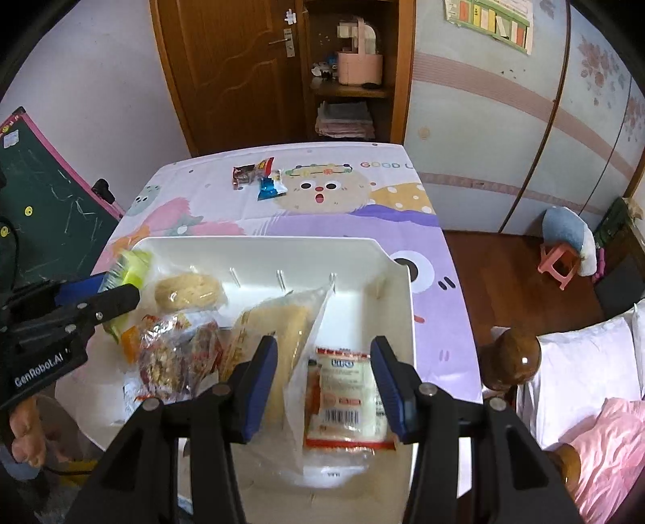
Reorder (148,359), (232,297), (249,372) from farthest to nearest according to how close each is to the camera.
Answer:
1. (232,297)
2. (148,359)
3. (249,372)

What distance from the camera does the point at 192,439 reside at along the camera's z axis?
0.050 metres

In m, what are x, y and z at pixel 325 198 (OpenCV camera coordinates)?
(0.005, -0.130, 0.391)

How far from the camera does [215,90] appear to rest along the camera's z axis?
3.504 feet

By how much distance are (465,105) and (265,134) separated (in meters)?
1.198

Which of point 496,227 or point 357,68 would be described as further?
point 496,227

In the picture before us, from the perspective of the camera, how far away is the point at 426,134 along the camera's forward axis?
2.562 ft

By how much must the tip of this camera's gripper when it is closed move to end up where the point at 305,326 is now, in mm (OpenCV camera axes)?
(-15, 3, 66)

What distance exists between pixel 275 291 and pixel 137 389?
0.195 metres

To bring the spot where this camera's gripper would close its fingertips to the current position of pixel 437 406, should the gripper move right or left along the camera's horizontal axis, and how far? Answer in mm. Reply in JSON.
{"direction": "right", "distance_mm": 35}

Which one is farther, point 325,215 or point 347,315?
point 325,215

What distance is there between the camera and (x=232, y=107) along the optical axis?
118.9 centimetres

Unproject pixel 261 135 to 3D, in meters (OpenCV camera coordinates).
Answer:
(-0.401, -0.925, 1.375)

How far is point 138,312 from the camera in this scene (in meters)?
0.233

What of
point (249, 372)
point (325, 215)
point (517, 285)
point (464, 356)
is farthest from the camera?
point (517, 285)

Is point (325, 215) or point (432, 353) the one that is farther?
point (325, 215)

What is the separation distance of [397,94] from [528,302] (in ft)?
3.858

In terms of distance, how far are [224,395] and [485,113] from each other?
112.4 centimetres

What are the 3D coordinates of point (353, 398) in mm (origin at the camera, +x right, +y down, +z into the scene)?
(23, 91, 169)

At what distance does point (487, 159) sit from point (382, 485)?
1193 mm

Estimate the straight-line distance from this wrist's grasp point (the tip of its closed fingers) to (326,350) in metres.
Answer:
0.071

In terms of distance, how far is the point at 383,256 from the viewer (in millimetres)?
232

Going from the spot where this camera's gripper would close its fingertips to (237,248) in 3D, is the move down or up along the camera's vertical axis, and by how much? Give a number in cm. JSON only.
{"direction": "up", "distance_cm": 6.7}

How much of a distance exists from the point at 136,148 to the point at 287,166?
1.090 meters

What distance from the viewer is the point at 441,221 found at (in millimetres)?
1172

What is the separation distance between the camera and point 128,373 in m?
0.174

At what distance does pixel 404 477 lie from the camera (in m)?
0.121
